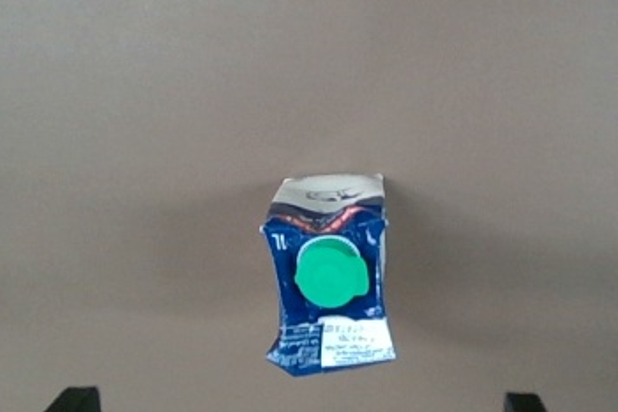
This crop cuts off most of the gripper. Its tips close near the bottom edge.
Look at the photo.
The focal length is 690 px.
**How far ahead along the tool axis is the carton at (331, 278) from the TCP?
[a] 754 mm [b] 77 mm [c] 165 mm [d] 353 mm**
[c]

